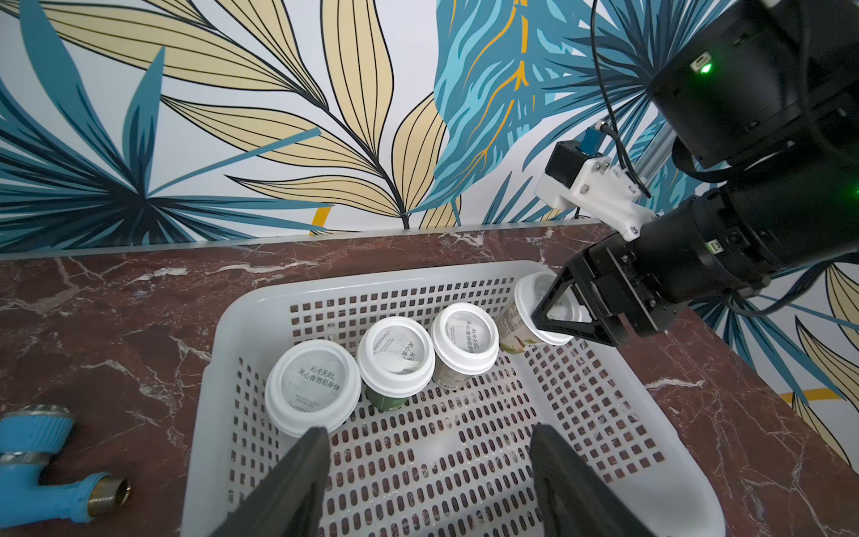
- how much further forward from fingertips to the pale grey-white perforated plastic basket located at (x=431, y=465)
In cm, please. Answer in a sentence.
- It's 11.6cm.
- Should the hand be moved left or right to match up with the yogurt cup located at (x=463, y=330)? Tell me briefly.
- From what I can see, right.
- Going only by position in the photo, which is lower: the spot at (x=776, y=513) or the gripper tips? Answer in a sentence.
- The spot at (x=776, y=513) is lower in the photo.
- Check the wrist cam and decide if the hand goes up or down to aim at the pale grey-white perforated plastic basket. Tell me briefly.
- Down, as the camera sees it.
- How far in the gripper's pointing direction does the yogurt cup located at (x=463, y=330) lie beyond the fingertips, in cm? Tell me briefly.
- Looks like 19.0cm.
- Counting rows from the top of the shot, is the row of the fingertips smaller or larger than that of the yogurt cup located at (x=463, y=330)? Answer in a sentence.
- The row number is larger for the fingertips.
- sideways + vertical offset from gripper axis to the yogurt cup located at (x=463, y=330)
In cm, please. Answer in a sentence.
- Go 3.7cm right and 11.0cm down.
